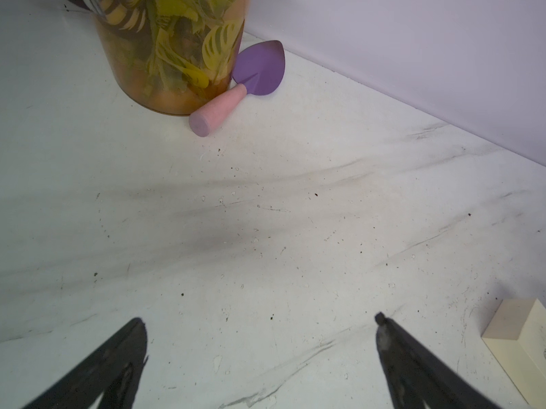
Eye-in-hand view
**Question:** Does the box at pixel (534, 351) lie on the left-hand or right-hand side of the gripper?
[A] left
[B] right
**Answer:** B

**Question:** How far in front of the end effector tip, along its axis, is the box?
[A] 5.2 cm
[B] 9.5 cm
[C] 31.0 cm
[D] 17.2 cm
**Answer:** B

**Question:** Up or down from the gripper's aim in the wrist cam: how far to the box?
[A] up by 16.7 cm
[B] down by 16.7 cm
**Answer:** B

